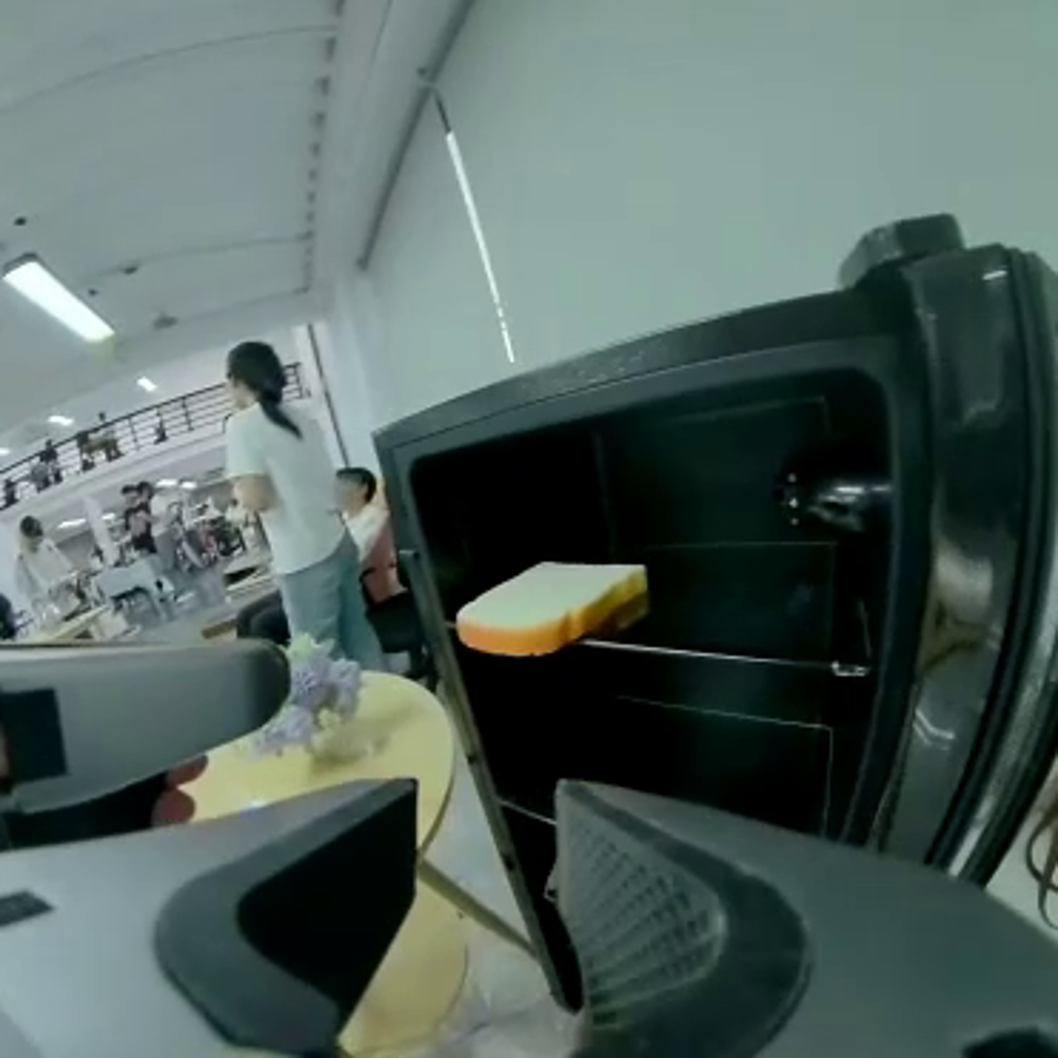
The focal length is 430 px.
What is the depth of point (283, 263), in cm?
273.5
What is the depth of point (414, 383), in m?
2.538
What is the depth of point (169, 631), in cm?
366.2
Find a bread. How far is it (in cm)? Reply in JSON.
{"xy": [557, 608], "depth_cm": 29.0}
